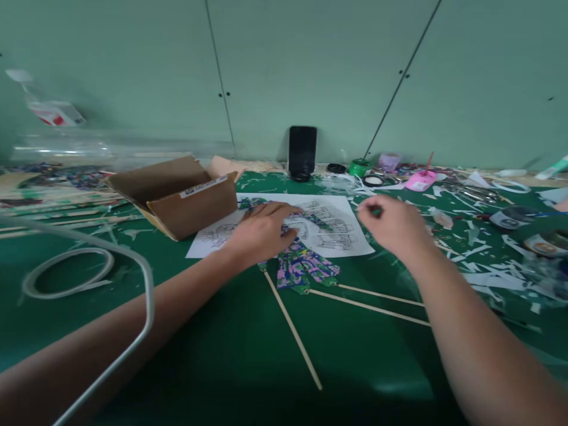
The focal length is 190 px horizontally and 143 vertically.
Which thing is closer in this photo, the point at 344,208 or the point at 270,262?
the point at 270,262

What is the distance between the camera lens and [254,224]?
0.861 feet

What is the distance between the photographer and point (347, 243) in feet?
1.082

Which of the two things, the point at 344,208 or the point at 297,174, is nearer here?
the point at 344,208

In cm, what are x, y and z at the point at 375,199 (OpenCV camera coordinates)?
(13.2, -2.6, 27.3)

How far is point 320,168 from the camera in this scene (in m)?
0.556

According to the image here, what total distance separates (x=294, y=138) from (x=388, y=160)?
0.950 ft

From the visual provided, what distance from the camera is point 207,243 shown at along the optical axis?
321 mm

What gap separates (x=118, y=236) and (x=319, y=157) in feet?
1.774

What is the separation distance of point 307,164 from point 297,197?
0.520 ft

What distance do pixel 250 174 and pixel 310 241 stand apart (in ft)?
0.983

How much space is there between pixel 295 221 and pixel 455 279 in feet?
0.810

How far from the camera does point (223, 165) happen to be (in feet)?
1.136

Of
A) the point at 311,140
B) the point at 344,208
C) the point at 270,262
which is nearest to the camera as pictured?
the point at 270,262

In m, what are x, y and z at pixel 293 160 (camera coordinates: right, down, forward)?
(0.027, -0.186, 0.518)

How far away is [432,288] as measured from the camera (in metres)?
0.194

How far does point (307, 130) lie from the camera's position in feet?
1.662

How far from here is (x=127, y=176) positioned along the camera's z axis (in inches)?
11.51

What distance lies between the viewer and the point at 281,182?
489mm

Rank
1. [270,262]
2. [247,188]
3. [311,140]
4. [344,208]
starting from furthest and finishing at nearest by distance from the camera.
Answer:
[311,140] → [247,188] → [344,208] → [270,262]

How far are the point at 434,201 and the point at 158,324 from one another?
58.9cm

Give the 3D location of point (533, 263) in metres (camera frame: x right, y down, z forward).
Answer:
(0.432, 0.115, 0.311)

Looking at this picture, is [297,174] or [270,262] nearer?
[270,262]
